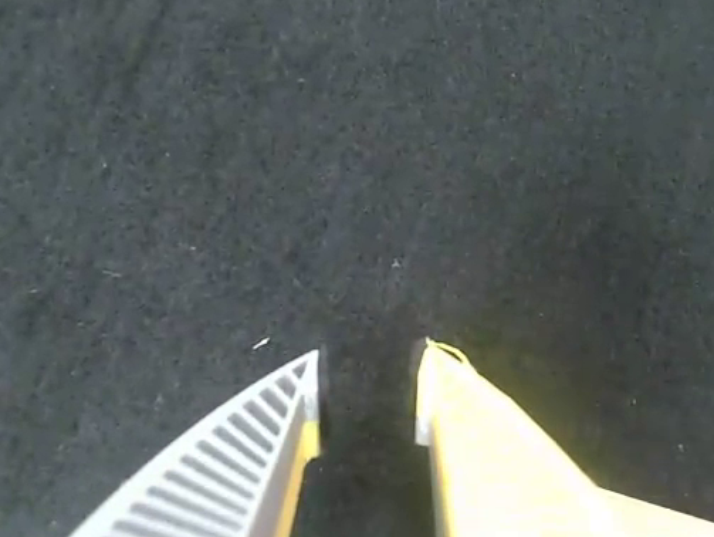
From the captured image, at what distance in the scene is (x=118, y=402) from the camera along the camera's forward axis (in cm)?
15.2

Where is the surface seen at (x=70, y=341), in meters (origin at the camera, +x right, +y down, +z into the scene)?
(-0.067, 0.017, 0.152)

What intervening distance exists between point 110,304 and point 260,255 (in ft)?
0.123

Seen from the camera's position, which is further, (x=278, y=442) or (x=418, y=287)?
(x=418, y=287)

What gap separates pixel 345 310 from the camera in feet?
0.543

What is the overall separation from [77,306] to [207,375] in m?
0.035

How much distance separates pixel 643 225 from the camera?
0.186m

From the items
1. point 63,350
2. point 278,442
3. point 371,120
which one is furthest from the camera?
point 371,120

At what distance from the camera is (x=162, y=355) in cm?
15.5

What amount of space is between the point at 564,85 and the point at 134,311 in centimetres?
13.4

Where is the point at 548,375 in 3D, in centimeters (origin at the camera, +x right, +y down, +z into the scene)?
(5.2, 2.9, 17.4)

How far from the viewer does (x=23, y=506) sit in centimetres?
14.5

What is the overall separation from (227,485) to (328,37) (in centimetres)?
12.5

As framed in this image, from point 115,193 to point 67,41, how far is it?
0.040 meters

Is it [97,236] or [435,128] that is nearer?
[97,236]

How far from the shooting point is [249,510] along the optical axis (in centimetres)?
8.8

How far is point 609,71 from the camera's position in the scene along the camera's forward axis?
191 mm

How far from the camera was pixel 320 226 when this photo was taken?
167mm

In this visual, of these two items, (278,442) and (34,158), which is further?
(34,158)

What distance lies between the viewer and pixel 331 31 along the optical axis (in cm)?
17.6

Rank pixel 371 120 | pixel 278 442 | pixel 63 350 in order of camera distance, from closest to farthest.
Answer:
pixel 278 442 < pixel 63 350 < pixel 371 120

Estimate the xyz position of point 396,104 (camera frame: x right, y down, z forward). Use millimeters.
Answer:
(11, -45, 177)

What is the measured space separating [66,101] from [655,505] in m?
0.185
